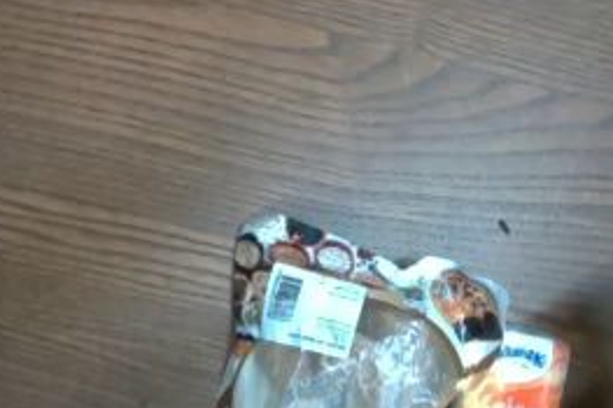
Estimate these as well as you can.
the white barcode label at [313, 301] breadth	4.6 centimetres
